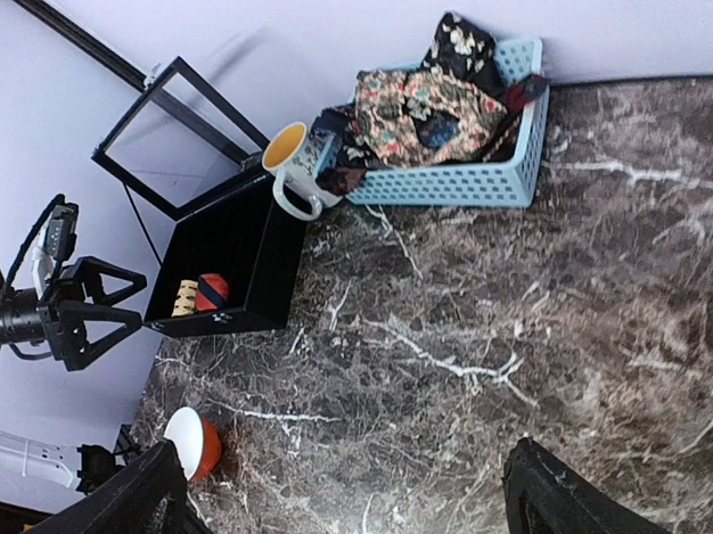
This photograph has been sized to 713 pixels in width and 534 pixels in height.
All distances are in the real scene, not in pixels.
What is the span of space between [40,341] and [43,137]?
543 mm

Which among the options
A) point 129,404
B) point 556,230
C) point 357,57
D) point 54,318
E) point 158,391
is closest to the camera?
point 54,318

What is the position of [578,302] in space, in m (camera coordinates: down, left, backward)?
(0.032, -0.207, -0.323)

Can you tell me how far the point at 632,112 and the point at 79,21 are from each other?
99.9 cm

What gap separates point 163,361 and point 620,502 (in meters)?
0.798

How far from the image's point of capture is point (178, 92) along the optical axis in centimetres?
61.5

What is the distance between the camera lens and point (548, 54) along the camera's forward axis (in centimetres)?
40.8

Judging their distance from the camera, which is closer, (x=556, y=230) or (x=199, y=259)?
(x=556, y=230)

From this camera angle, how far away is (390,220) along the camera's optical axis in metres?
0.517

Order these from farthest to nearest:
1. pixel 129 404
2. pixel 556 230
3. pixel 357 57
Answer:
pixel 129 404
pixel 357 57
pixel 556 230

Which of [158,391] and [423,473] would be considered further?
[158,391]

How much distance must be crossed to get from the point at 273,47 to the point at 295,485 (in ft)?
2.114

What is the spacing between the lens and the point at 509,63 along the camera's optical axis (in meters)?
0.430

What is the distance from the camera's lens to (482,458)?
0.312m

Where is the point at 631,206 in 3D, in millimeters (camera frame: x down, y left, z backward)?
(-61, -276, -322)

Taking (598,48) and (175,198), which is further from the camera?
(175,198)

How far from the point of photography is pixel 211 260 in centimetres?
66.7

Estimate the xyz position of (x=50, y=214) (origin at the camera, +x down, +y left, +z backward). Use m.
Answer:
(-0.049, 0.282, -0.282)

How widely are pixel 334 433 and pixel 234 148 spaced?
2.343 ft

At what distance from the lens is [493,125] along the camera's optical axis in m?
0.355

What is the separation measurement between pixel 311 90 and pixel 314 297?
36.9cm

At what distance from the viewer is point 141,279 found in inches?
15.86

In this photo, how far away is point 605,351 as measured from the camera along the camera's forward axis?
0.289 meters
